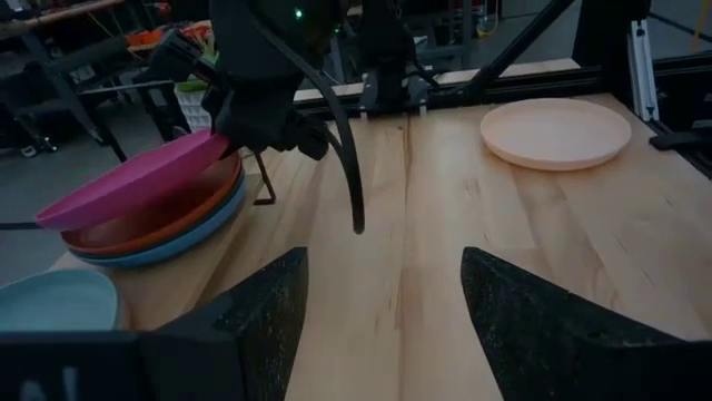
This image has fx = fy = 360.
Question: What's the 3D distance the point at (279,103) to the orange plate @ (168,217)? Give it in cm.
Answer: 16.0 cm

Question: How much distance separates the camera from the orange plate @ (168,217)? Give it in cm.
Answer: 35.1 cm

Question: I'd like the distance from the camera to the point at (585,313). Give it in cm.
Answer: 6.6 cm

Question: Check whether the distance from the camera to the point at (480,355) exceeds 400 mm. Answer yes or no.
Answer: no

